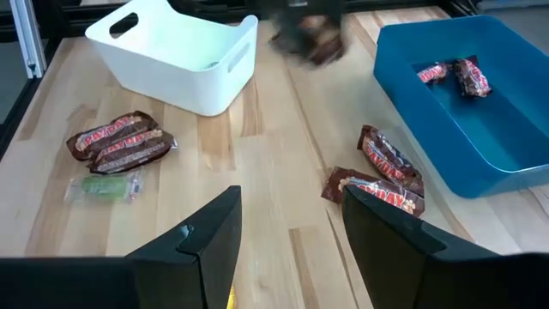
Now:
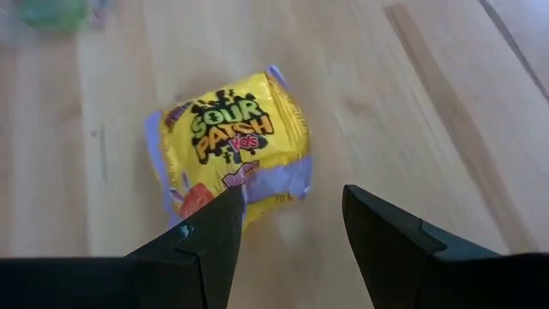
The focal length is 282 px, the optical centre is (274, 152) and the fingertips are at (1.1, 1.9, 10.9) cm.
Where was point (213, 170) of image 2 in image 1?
out of view
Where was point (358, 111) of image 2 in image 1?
[264, 289]
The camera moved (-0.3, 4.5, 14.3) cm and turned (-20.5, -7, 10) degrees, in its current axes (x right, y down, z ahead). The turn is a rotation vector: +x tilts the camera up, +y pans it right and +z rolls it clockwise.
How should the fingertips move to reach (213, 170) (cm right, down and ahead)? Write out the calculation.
Match in image 1: out of view, so can't triangulate
Depth by eye ≈ 11.6 cm
Right of the camera = (x − centre x) × depth ÷ focal length = (213 − 274) × 11.6 ÷ 282 = -2.5 cm
Down from the camera = (y − centre y) × depth ÷ focal length = (170 − 152) × 11.6 ÷ 282 = 0.7 cm
Offset = (right, down, depth) − fingertips = (-2.5, 0.7, 11.6) − (1.1, 1.9, 10.9) = (-3.6, -1.2, 0.7) cm
Between the fingers? maybe
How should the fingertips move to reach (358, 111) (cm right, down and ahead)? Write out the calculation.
Match in image 1: (264, 289)
Lens distortion: small
Corrected for the turn = (264, 289) rotated by (20.5, 7, -10) degrees = (311, 176)
Disparity in y = 176 − 111 = 65 px
Pixels from centre = 176 − 152 = 24 px
Depth = (focal length × move down − pixels from centre × move ahead) ÷ disparity = (282 × 4.5 − 24 × 14.3) ÷ 65 = (1269 − 343.2) ÷ 65 = 925.8 ÷ 65 = 14.2 cm
Right of the camera = (x − centre x) × depth ÷ focal length = (358 − 274) × 14.2 ÷ 282 = 4.2 cm
Down from the camera = (y − centre y) × depth ÷ focal length = (111 − 152) × 14.2 ÷ 282 = -2.1 cm
Offset = (right, down, depth) − fingertips = (4.2, -2.1, 14.2) − (1.1, 1.9, 10.9) = (3.1, -4.0, 3.3) cm
Between the fingers? no
